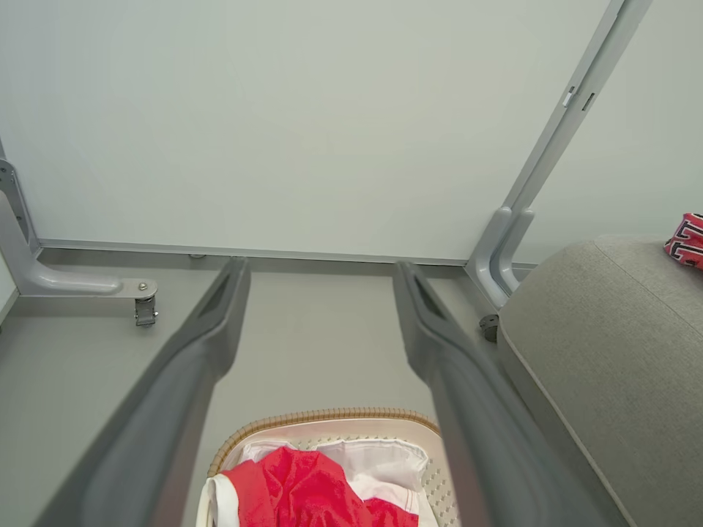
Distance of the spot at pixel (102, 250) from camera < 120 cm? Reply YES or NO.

YES

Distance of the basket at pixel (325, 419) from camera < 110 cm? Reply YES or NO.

YES

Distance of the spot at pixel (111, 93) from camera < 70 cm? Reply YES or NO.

YES

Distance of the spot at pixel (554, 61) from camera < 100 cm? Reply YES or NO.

YES

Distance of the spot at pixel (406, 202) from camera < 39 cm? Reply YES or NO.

NO

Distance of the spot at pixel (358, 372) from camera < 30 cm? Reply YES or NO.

NO

